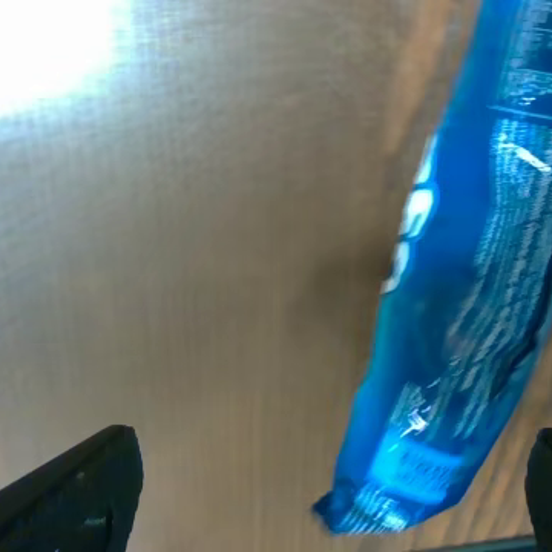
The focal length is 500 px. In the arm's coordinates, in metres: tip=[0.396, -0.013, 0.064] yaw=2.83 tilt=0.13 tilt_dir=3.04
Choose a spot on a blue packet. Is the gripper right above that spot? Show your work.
Blue packet: pixel (526, 138)
Going straight down, the gripper lands at: (299, 285)
Gap right in the picture ≈ 0.050 m
Gap up in the picture ≈ 0.053 m
Picture right, in the arm's axes = (cos(yaw), sin(yaw)) = (cos(2.83), sin(2.83)) = (-0.952, 0.307)
Picture up, in the arm's axes = (-sin(yaw), cos(yaw)) = (-0.307, -0.952)
Move = gap right × picture right + gap up × picture up = 0.050 × (-0.952, 0.307) + 0.053 × (-0.307, -0.952) = (-0.064, -0.035) m
New position = tip + move = (0.396, -0.013) + (-0.064, -0.035) = (0.332, -0.048) m
Length of the move = √((-0.064)² + (-0.035)²) = 0.073 m
Lined up (within 0.02 m)? 0.073 ≥ 0.02, so no
